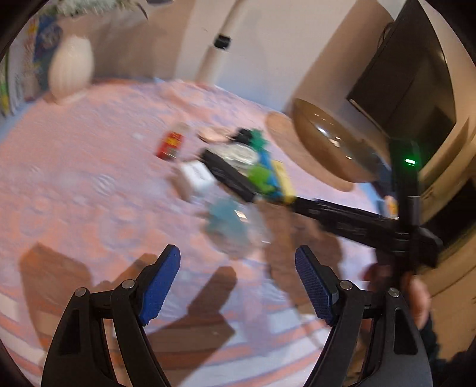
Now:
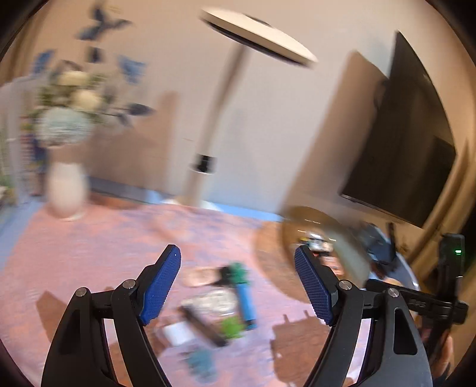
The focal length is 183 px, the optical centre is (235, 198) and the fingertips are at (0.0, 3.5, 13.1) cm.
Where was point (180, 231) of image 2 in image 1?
[193, 98]
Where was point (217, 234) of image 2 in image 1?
[230, 106]
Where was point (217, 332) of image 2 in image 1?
[240, 182]
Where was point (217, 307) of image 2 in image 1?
[237, 157]
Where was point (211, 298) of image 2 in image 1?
[231, 149]
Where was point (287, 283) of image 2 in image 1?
[304, 161]
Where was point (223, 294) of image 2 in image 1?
[244, 147]
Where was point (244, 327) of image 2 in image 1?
[270, 189]
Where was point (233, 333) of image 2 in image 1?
[260, 188]
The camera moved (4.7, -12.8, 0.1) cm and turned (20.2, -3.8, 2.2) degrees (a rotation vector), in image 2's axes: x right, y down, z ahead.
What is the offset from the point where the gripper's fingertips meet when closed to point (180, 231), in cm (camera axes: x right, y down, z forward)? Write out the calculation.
Match in image 1: (193, 98)
Lens distortion: too large to triangulate
Depth ≈ 33.5 cm
Right of the camera ≈ -10.6 cm
Down from the camera ≈ 6.2 cm
Offset = (right, down, depth) − fingertips = (-10.6, 6.2, 33.5) − (0.0, 3.5, 13.1) = (-10.6, 2.7, 20.4) cm
Between the fingers? no
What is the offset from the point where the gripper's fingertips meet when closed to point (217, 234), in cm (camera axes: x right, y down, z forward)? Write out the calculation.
Match in image 1: (230, 106)
Lens distortion: too large to triangulate
Depth ≈ 36.4 cm
Right of the camera ≈ -3.8 cm
Down from the camera ≈ 7.2 cm
Offset = (right, down, depth) − fingertips = (-3.8, 7.2, 36.4) − (0.0, 3.5, 13.1) = (-3.8, 3.7, 23.3) cm
Between the fingers? no
